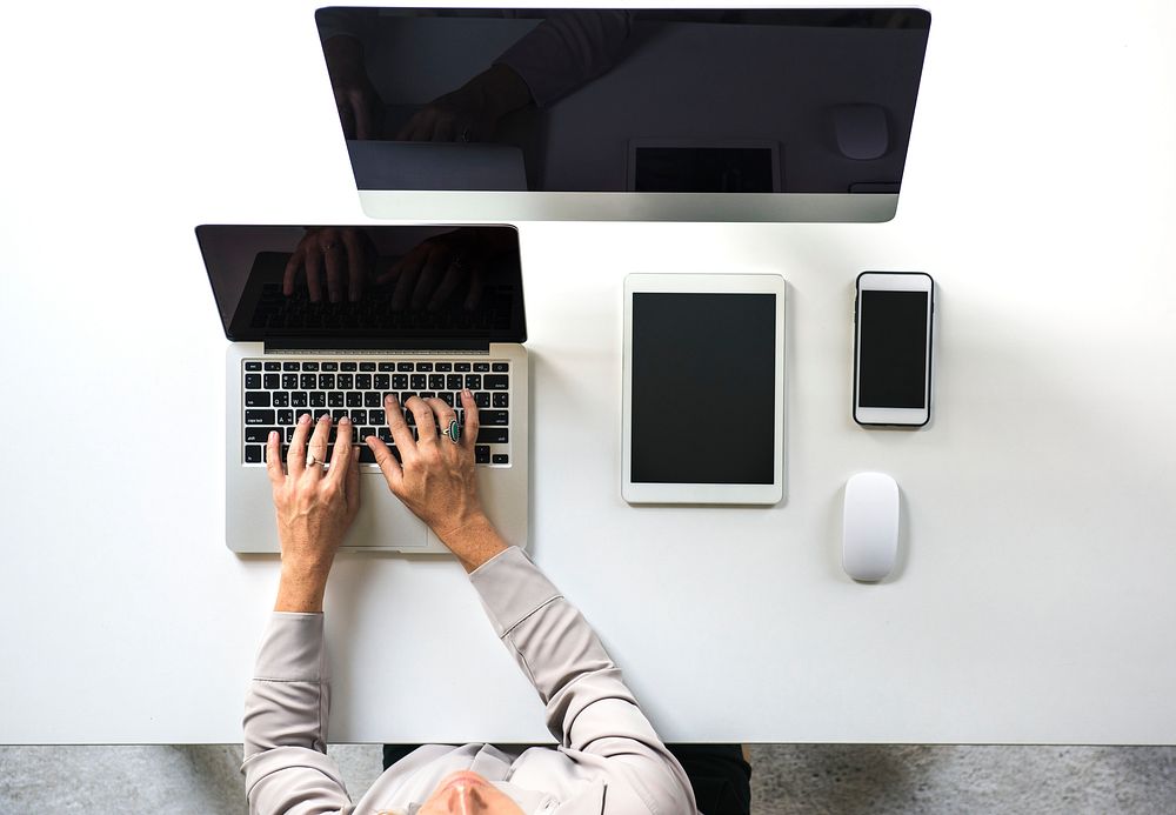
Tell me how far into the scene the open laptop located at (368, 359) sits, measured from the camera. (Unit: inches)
40.3
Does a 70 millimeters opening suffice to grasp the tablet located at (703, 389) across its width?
no
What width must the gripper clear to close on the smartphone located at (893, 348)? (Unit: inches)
3.2
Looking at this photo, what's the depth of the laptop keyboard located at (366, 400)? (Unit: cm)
102.7
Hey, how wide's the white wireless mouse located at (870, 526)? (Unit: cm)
5.6
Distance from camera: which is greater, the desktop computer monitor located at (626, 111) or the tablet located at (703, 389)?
tablet
